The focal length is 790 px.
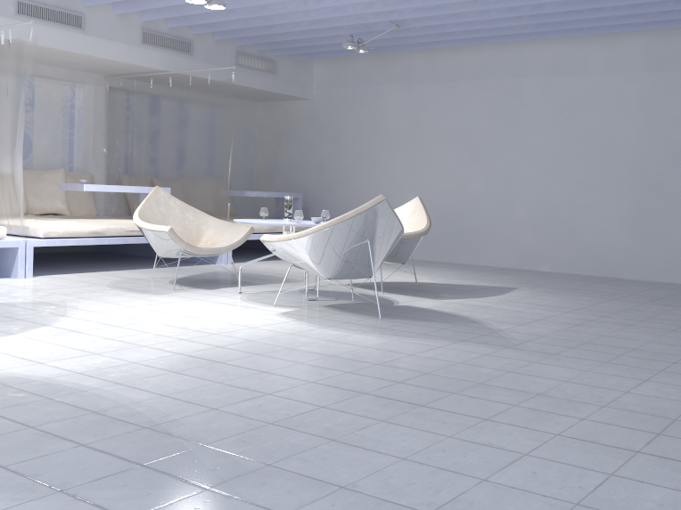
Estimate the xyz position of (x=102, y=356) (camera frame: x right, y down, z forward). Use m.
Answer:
(-1.03, 0.44, 3.46)

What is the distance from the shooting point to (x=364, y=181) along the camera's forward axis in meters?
10.0

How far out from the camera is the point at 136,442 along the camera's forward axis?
2.32 metres

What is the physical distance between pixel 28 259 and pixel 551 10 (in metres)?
4.90

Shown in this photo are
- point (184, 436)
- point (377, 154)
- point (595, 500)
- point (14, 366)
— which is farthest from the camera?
point (377, 154)

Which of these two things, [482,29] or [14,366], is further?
[482,29]

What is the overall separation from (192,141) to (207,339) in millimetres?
4600

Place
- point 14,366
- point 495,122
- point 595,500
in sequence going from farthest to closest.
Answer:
point 495,122 → point 14,366 → point 595,500

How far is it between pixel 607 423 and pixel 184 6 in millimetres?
6321

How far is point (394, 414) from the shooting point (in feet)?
8.91

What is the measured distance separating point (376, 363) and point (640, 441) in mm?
1293

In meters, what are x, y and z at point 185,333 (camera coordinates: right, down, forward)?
(-0.79, 0.40, 4.09)

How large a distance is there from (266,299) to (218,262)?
255 cm

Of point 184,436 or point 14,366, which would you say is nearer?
point 184,436

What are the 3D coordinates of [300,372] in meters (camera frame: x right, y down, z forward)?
(-0.16, 0.49, 3.30)

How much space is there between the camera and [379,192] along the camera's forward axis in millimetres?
9895

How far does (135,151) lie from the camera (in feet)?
28.5

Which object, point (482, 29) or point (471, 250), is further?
point (471, 250)

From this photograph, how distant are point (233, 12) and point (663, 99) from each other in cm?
440

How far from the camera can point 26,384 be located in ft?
9.61

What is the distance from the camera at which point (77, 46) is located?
7508 millimetres

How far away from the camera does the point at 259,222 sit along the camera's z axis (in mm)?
5459

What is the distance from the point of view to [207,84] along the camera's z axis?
8021 mm
